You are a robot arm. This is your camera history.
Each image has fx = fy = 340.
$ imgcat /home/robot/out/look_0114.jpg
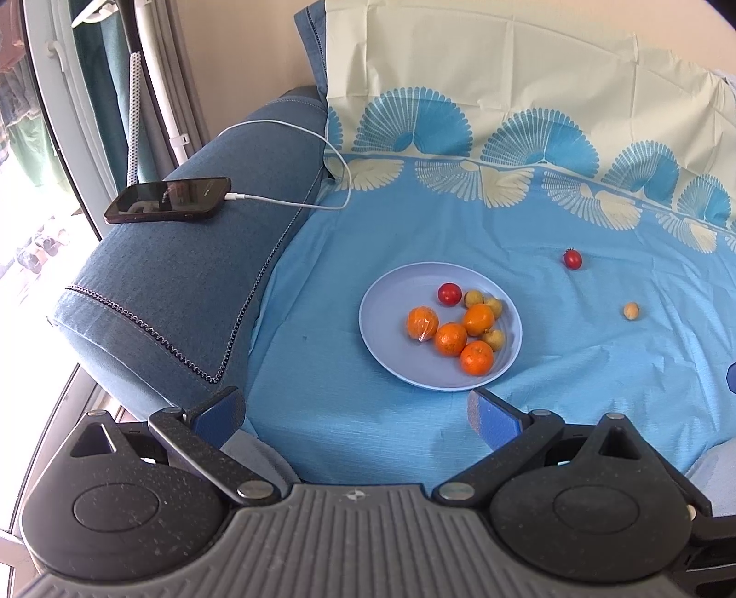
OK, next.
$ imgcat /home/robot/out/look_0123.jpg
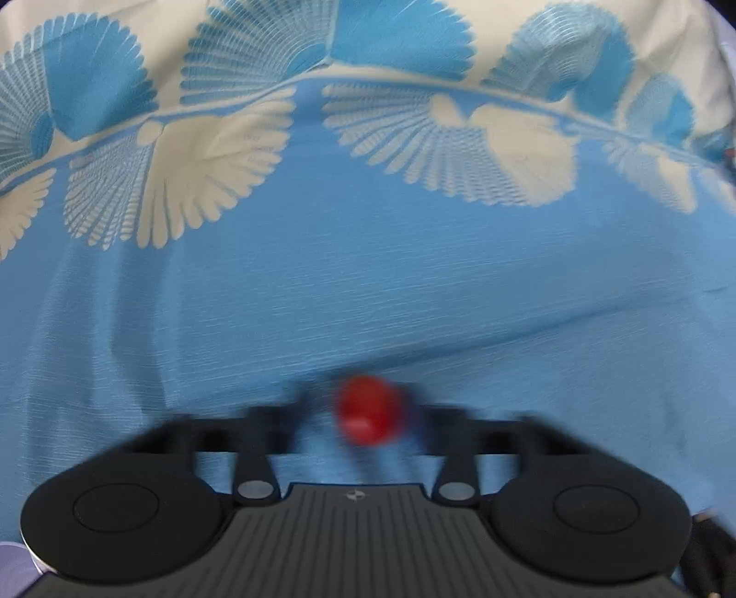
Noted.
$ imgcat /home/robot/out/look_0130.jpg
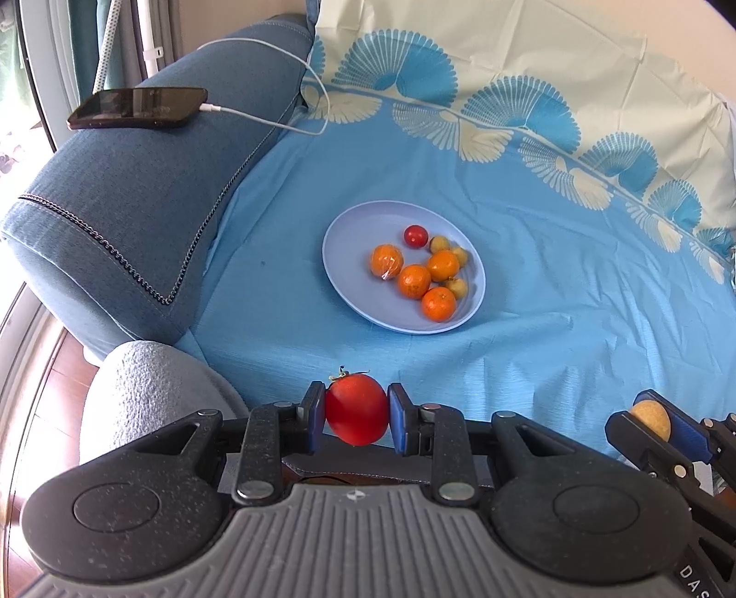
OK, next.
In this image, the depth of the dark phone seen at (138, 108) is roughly 26 cm.
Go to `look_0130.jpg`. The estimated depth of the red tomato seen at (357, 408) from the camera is 13 cm.
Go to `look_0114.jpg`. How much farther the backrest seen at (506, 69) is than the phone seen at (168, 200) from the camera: 19 cm.
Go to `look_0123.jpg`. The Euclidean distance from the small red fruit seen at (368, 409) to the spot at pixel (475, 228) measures 15 cm.
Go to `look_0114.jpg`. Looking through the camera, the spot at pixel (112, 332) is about 24 cm away.
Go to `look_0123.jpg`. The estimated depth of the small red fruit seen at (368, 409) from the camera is 13 cm.
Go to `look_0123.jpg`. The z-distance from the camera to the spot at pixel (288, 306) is 19 cm.
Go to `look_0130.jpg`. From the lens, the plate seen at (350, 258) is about 39 cm away.
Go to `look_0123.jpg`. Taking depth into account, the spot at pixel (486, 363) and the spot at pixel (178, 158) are 27 cm apart.
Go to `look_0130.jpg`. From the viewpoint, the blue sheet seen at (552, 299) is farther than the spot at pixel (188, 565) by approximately 38 cm.
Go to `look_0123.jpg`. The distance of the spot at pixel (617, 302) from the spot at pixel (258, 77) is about 35 cm.
